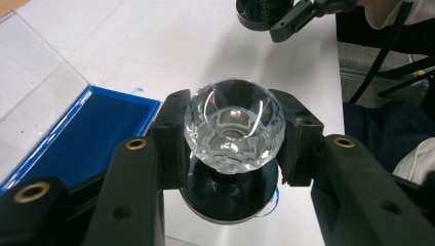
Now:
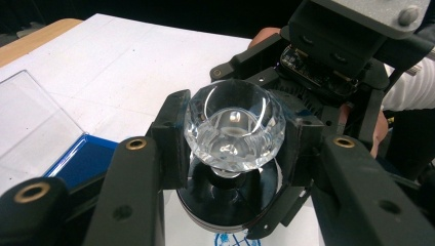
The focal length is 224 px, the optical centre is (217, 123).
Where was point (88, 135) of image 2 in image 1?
[94, 87]
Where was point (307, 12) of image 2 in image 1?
moved
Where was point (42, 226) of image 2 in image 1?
on the gripper
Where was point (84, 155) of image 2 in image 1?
[92, 106]
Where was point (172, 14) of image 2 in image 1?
out of view
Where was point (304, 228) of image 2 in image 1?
hidden
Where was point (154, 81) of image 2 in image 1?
[160, 29]
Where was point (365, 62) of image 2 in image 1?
moved
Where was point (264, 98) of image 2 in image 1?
moved
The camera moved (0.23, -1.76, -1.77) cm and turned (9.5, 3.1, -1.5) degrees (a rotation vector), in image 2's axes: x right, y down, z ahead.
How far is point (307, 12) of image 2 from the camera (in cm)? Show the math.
Same point in image 1: it moved, so can't triangulate
Depth by eye: about 10.3 cm
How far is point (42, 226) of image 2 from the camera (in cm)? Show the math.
Same point in image 1: it moves with the camera, so can't triangulate
Depth by eye: about 4.9 cm
